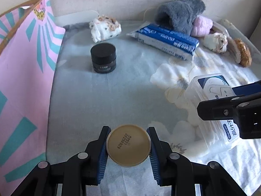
The span of the black jar at 104,57 from edge to edge is 3 cm.
Taking depth into account, the small tan jar at 128,145 and the black jar at 104,57 are 13 cm apart.
When the black jar at 104,57 and the small tan jar at 128,145 are compared by camera distance, the farther is the black jar.
